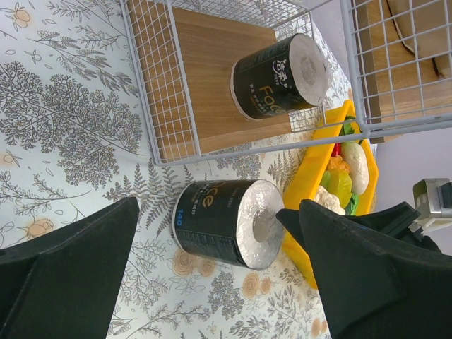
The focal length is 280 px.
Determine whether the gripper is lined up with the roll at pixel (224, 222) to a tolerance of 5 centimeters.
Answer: no
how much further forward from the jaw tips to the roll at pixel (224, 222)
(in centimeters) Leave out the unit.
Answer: 6.2
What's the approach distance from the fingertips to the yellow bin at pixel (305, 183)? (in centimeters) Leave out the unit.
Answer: 22.4
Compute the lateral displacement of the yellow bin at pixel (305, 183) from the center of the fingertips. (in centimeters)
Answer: 15.4 to the right
